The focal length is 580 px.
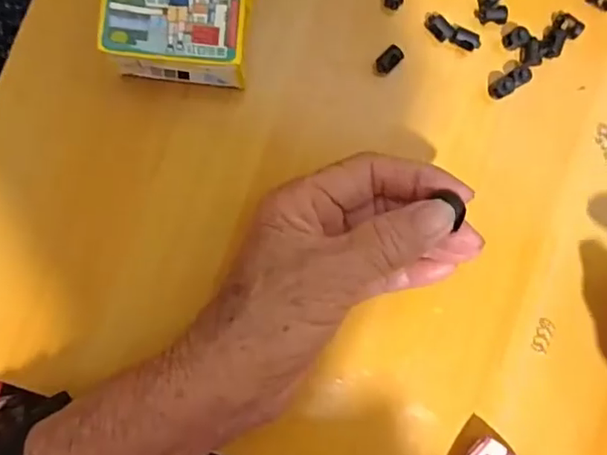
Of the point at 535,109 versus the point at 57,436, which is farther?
the point at 535,109

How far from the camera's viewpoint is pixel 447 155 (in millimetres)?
301

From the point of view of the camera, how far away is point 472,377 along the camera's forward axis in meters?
0.303

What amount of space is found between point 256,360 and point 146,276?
0.325 ft

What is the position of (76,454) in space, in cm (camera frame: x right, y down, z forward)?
(-8.6, 8.6, 22.6)

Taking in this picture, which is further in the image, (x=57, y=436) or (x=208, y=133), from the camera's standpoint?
(x=208, y=133)

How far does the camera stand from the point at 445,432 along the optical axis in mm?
301

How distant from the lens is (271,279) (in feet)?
0.729

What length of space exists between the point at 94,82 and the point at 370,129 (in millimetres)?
142

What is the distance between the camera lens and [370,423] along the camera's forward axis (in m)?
0.303

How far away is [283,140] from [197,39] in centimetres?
7.0

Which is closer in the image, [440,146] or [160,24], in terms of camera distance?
[160,24]

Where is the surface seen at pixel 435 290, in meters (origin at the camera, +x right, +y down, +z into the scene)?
(0.069, 0.032, 0.303)

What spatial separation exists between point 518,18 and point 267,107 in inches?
5.65

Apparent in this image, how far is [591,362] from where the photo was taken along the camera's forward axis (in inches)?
11.91

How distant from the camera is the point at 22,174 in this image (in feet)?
0.929

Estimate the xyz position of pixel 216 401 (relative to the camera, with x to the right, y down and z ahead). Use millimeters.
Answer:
(-32, 65, 220)

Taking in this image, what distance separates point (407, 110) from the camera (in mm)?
299

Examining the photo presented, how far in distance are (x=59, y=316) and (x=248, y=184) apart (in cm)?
11.3

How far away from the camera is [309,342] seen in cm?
21.9
